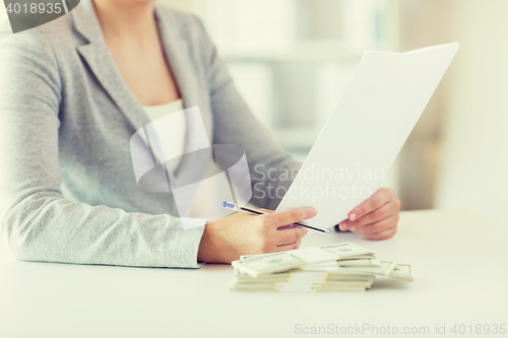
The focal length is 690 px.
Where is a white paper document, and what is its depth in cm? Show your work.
Pixel: (367, 130)
Opposite edges: (306, 221), (440, 45)
Size in the image = √((440 - 306)² + (221 - 45)²) = 221 px
Physical size ≈ 28.4 cm
Depth = focal length × physical size / size in the image = 690 × 28.4 / 221 = 88.7 cm
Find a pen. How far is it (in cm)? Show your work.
Pixel: (260, 213)
Opposite edges: (223, 203), (330, 232)
Size in the image = √((330 - 223)² + (232 - 203)²) = 111 px
Physical size ≈ 14.6 cm
Depth = focal length × physical size / size in the image = 690 × 14.6 / 111 = 90.8 cm
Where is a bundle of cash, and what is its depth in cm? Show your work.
Pixel: (315, 269)
Opposite edges: (234, 271), (408, 267)
Size in the image = √((408 - 234)² + (271 - 267)²) = 174 px
Physical size ≈ 20.3 cm
Depth = focal length × physical size / size in the image = 690 × 20.3 / 174 = 80.5 cm
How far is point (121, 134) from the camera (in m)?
1.13
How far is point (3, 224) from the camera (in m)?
0.93
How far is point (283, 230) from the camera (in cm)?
89.5
